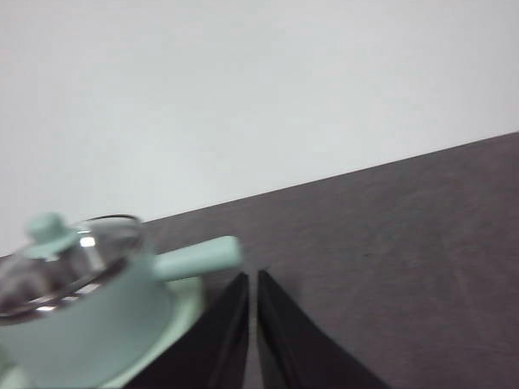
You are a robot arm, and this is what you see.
Work out the vector from the gripper's fingertips to the lid, giving x, y, z in centimetres along the camera axes x right, y down, z forward.
(-16.4, 3.2, 22.3)

